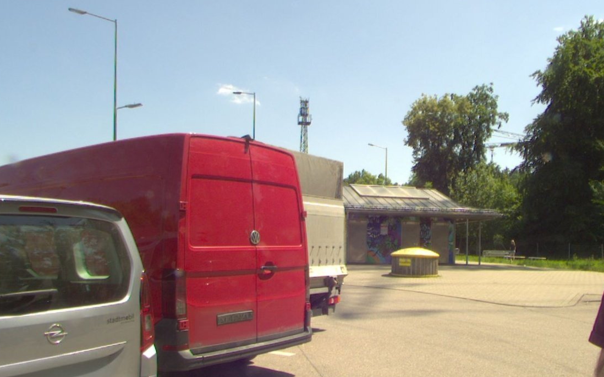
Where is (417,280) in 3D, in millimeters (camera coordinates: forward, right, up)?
(19289, 4236, -3223)

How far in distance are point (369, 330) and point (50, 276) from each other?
21.4 ft

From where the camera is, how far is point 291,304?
5.89 metres

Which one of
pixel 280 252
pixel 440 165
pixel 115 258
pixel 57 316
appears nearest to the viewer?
pixel 57 316

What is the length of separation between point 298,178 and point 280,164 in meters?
0.33

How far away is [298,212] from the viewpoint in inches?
242

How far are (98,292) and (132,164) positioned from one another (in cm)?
197

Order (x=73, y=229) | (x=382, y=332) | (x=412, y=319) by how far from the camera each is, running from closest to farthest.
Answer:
(x=73, y=229) → (x=382, y=332) → (x=412, y=319)

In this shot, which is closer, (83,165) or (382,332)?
(83,165)

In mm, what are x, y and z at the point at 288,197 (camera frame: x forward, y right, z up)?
(6071, -144, -94)

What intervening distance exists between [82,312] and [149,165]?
82.4 inches

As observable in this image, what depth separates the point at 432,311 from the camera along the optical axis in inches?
466

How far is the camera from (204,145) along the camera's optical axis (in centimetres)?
531

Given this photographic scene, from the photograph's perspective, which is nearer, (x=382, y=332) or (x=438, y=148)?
(x=382, y=332)

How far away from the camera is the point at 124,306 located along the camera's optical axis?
3.82 metres

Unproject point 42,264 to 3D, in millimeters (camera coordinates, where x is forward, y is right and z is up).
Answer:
(3482, -1610, -464)

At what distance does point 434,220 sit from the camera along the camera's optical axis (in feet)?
97.7

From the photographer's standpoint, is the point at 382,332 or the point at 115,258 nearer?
the point at 115,258

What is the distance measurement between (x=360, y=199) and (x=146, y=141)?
2438 centimetres

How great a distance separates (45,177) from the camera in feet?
22.1

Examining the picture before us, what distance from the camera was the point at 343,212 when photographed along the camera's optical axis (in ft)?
31.3

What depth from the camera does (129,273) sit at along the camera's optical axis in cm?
390

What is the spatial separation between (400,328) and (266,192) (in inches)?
188
